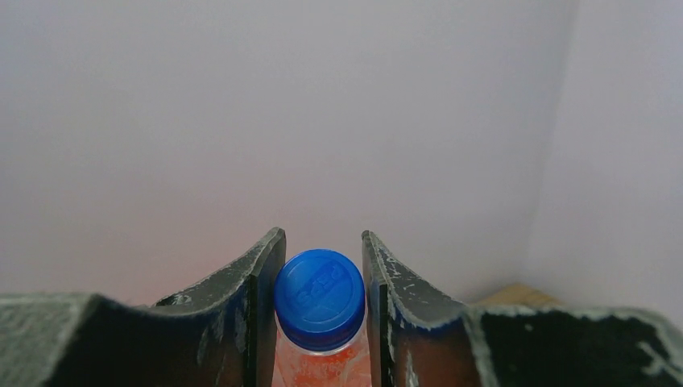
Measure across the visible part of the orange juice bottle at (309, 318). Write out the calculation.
Actual size ~ 2.7 cm
Edges: (277, 318), (364, 318)
Apparent size = 364 - 277 = 87 px
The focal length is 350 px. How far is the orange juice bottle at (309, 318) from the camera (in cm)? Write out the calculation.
Distance = focal length * actual size / apparent size = 350 * 2.7 / 87 = 10.9 cm
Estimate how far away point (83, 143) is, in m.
0.368
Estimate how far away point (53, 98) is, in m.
0.346
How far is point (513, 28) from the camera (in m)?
0.611
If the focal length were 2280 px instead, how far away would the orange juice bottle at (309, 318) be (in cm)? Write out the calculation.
Distance = focal length * actual size / apparent size = 2280 * 2.7 / 87 = 70.8 cm
